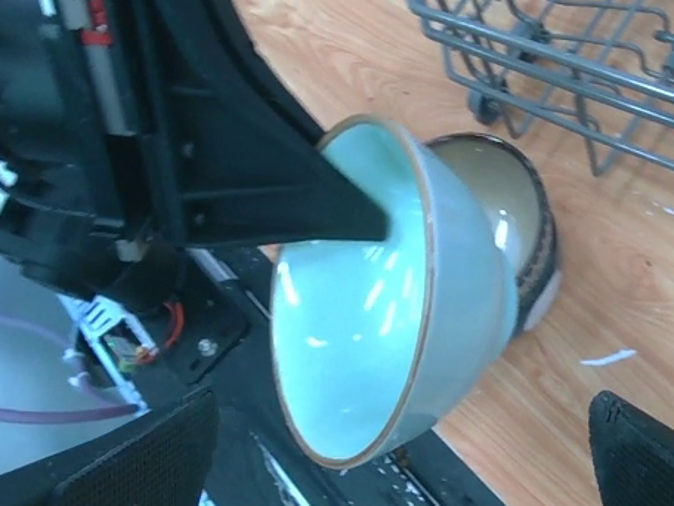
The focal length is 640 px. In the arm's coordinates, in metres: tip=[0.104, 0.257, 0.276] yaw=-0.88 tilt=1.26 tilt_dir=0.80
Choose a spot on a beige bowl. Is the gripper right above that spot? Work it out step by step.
Beige bowl: at (487, 162)
Going straight down, the gripper lands at: (567, 503)
Error right in the picture ≈ -0.016 m
Error up in the picture ≈ 0.181 m
Picture right, in the arm's axes = (cos(yaw), sin(yaw)) = (cos(-0.88), sin(-0.88)) = (0.637, -0.771)
Picture up, in the arm's axes = (-sin(yaw), cos(yaw)) = (0.771, 0.637)
Move = error right × picture right + error up × picture up = -0.016 × (0.637, -0.771) + 0.181 × (0.771, 0.637) = (0.129, 0.128) m
Target = tip + move = (0.104, 0.257) + (0.129, 0.128) = (0.233, 0.385) m
Distance to move = √(0.129² + 0.128²) = 0.182 m
Lined up (within 0.02 m)? 0.182 ≥ 0.02, so no
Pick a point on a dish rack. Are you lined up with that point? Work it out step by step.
Dish rack: at (600, 73)
Going straight down, the gripper lands at: (567, 503)
Error right in the picture ≈ 0.052 m
Error up in the picture ≈ 0.173 m
Picture right, in the arm's axes = (cos(yaw), sin(yaw)) = (cos(-0.88), sin(-0.88)) = (0.637, -0.771)
Picture up, in the arm's axes = (-sin(yaw), cos(yaw)) = (0.771, 0.637)
Move = error right × picture right + error up × picture up = 0.052 × (0.637, -0.771) + 0.173 × (0.771, 0.637) = (0.167, 0.070) m
Target = tip + move = (0.104, 0.257) + (0.167, 0.070) = (0.271, 0.327) m
Distance to move = √(0.167² + 0.070²) = 0.181 m
Lined up (within 0.02 m)? 0.181 ≥ 0.02, so no
